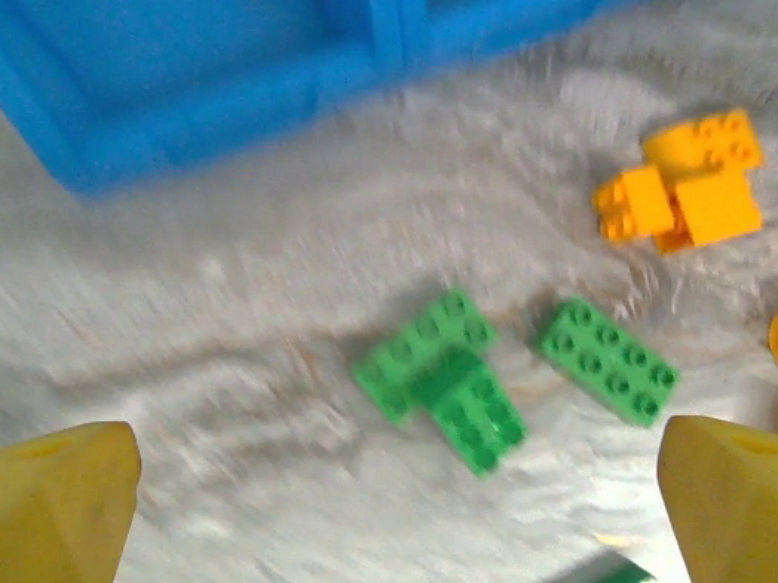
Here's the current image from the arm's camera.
Gripper's trailing side when heading for the small green plastic lego brick located at column 582, row 341, camera view: right or left? left
Which half of the photo would you search to find the small green plastic lego brick located at column 582, row 341, right or left? right
